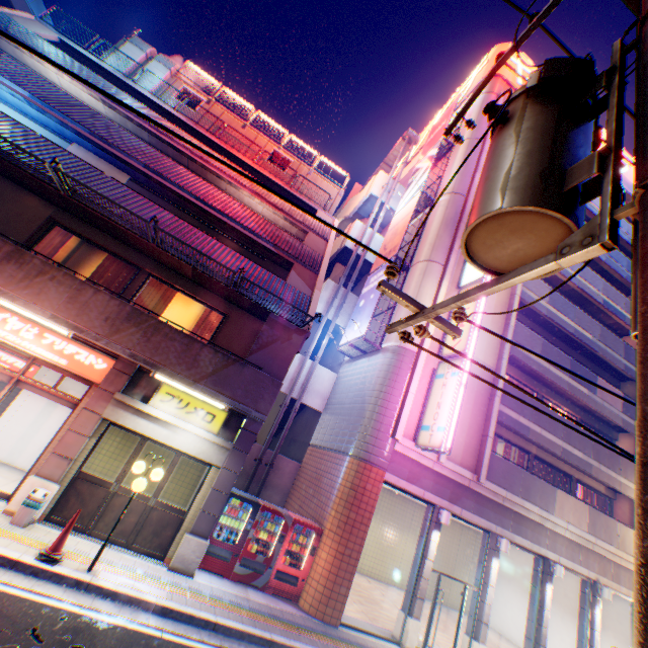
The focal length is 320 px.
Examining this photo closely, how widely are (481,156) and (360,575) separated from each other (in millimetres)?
22688

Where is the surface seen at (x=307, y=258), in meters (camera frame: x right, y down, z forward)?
(-0.72, -2.81, 13.94)

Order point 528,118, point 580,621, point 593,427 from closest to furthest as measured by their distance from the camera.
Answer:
point 528,118
point 580,621
point 593,427

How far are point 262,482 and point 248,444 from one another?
16.8 feet

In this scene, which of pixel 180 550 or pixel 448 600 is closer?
pixel 180 550

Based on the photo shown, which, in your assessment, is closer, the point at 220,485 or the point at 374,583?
the point at 220,485

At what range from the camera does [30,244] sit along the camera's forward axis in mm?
9406

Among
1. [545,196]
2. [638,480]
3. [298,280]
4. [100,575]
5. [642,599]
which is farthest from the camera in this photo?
[298,280]

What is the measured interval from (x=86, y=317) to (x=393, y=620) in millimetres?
14780

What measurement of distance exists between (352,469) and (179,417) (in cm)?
593

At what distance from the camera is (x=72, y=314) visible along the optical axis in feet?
26.7

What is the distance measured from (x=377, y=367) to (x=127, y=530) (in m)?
9.43

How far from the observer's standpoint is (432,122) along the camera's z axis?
27609 mm

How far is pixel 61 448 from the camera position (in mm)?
8141

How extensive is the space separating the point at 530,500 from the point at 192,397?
44.4ft

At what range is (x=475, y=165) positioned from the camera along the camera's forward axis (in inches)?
681

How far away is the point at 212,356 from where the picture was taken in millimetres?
9133

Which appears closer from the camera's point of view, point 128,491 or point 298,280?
point 128,491

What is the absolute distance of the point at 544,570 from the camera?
1286 cm

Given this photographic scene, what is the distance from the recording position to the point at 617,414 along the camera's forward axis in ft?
53.9

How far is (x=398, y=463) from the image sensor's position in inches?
452

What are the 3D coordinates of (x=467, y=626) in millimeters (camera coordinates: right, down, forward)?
(5106, 10771, 11547)

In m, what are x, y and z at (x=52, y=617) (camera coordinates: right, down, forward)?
(-4.60, 4.95, 5.48)
